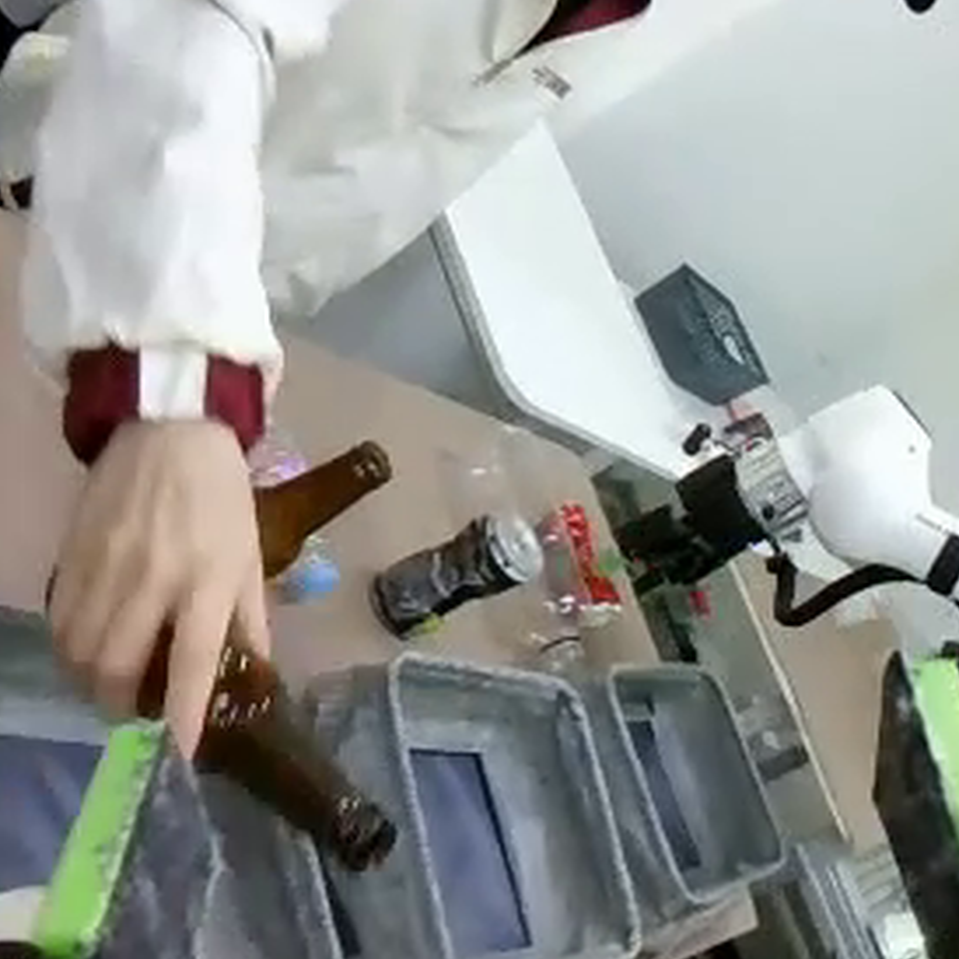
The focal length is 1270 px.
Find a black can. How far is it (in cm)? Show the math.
Pixel: (488, 558)
Edges: (375, 609), (534, 535)
Size in pixels = √((534 − 375)² + (609 − 535)²) = 175 px
True size ≈ 13.9 cm
Distance = focal length × true size / size in pixels = 1270 × 13.9 / 175 = 100.9 cm
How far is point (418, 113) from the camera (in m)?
1.00
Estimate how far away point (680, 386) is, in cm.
242.1
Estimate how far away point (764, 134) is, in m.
2.88
